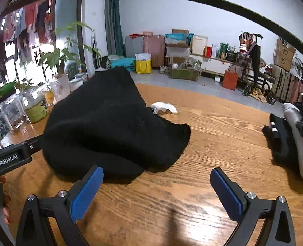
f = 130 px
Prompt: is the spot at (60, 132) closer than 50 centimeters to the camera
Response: Yes.

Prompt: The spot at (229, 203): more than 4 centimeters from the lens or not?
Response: Yes.

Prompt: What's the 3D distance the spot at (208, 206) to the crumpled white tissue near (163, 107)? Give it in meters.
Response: 0.285 meters.

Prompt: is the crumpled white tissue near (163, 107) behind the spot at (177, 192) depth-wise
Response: Yes.

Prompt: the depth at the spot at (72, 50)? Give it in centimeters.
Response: 184.5 centimeters.

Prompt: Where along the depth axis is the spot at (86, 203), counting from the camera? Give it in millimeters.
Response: 70 millimeters.

